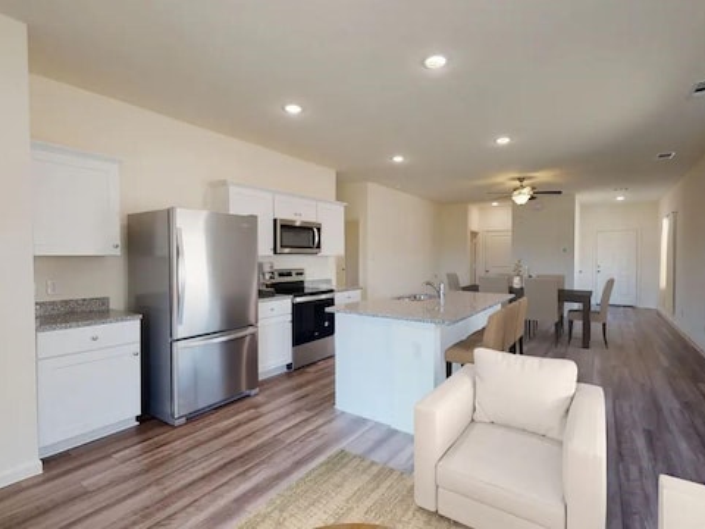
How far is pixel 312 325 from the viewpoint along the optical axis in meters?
4.81

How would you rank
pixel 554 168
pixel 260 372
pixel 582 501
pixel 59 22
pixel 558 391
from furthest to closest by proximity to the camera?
pixel 554 168 > pixel 260 372 > pixel 59 22 > pixel 558 391 > pixel 582 501

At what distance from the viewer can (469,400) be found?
6.98 feet

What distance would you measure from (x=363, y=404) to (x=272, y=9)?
2.86 m

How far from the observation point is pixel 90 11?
2200mm

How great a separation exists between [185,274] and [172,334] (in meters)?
0.49

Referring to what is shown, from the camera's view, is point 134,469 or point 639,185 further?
point 639,185

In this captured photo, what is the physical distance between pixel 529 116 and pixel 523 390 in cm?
272

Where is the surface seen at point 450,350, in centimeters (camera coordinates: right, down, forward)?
(78, 68, 301)

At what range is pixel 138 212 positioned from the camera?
3653 mm

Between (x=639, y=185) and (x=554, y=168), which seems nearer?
(x=554, y=168)

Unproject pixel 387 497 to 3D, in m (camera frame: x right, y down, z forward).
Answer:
(0.20, 1.31, 2.17)

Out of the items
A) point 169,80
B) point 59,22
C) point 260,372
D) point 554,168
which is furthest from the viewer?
point 554,168

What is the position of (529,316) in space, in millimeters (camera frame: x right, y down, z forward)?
(2660, 779, 5637)

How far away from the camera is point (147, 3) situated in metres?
2.11

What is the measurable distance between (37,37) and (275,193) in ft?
7.86

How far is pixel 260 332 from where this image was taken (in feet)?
13.8

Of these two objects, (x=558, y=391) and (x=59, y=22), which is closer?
(x=558, y=391)

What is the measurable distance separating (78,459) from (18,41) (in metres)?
2.65

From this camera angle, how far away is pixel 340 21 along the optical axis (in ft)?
7.19

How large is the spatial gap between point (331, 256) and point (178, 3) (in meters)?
3.83

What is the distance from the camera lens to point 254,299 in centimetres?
380

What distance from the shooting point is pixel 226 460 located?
8.64ft
